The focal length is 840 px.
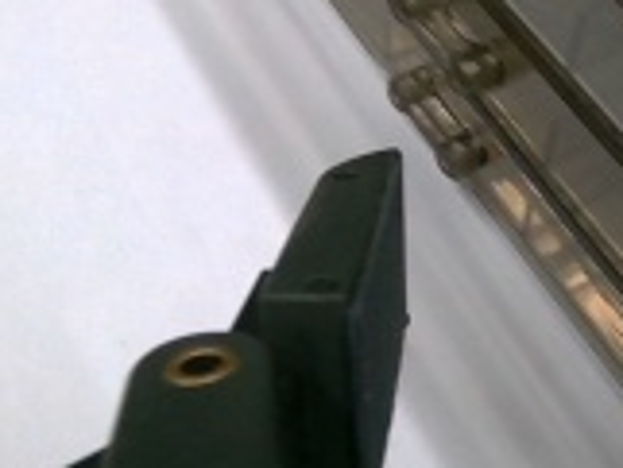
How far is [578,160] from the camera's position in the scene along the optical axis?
0.17 m

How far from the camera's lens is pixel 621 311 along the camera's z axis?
184 millimetres

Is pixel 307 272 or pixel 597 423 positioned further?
pixel 597 423

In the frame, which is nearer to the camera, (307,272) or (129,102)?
(307,272)

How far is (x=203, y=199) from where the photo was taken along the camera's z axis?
0.24 m

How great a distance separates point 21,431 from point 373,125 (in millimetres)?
117

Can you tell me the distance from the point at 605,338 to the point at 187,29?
0.521 ft

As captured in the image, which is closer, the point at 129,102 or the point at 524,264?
the point at 524,264

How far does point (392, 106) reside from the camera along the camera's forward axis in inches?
9.86

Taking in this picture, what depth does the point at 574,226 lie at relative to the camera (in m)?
0.19

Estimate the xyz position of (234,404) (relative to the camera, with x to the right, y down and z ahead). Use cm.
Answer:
(-0.5, 1.3, 6.8)

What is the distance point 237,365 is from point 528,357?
151 millimetres

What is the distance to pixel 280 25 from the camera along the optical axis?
0.27 m

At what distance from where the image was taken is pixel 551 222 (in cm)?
19.7

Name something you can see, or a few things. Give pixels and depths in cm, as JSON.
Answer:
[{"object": "drawer knobs", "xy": [446, 13], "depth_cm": 19.2}]

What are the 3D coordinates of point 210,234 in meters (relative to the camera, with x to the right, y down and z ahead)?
(-0.025, 0.000, 0.235)

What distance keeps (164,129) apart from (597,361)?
13.7 cm

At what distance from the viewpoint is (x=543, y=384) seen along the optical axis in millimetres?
205
